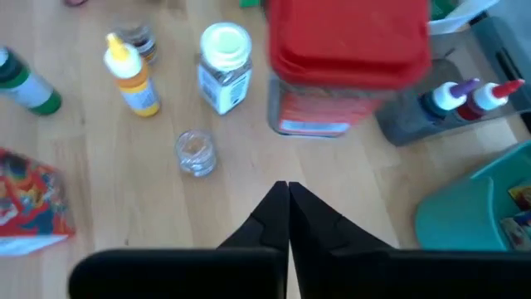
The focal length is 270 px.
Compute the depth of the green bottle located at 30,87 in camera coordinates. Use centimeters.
Approx. 25.8 centimetres.

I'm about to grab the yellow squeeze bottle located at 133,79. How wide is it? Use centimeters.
Approx. 3.2 centimetres.

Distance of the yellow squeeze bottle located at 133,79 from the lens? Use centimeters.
Approx. 24.7 centimetres.

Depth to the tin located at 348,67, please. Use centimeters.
Approx. 7.7 centimetres.

